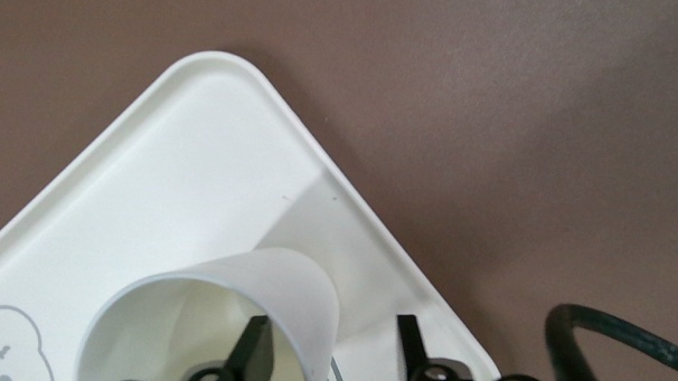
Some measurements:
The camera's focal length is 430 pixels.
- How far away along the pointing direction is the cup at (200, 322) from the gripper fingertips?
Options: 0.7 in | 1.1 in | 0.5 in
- 1.1 in
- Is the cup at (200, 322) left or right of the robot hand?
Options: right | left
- left
